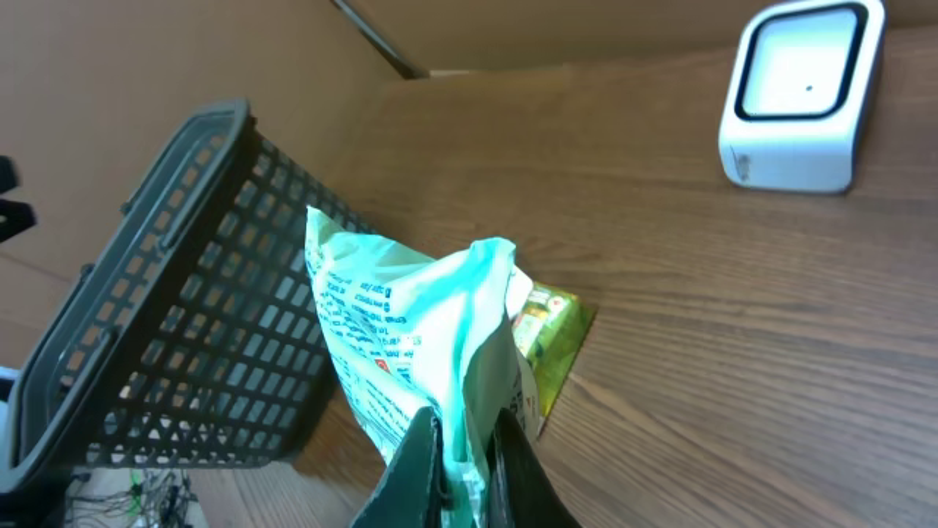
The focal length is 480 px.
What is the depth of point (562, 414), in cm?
42.6
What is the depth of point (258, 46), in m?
0.838
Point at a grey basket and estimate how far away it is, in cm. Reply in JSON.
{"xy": [178, 379], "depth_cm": 48.3}
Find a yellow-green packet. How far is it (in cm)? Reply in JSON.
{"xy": [554, 317], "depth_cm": 42.5}
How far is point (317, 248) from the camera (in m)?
0.143
